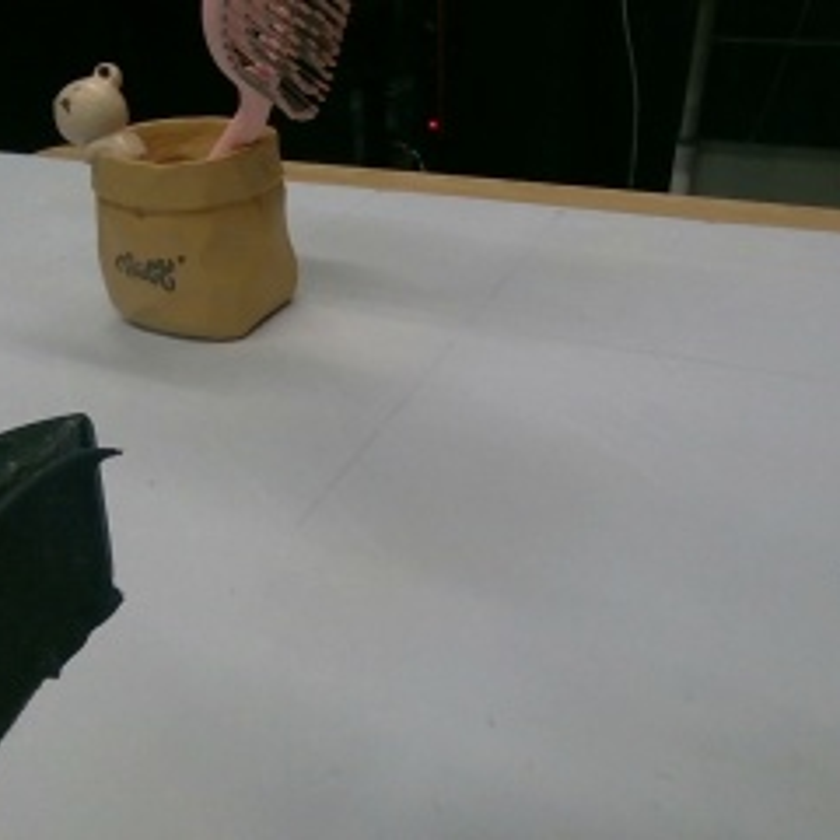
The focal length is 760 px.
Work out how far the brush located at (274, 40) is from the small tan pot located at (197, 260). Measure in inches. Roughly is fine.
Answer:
Roughly 3 in.
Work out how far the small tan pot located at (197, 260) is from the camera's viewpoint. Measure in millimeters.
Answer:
It's 304 mm away.
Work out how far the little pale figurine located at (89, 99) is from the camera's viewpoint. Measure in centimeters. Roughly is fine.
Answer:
The little pale figurine located at (89, 99) sits about 29 cm away.
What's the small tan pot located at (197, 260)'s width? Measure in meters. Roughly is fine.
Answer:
Best guess: 0.08 m.
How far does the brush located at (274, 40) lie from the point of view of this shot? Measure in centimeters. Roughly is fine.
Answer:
The brush located at (274, 40) sits about 27 cm away.
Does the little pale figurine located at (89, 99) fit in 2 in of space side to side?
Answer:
yes
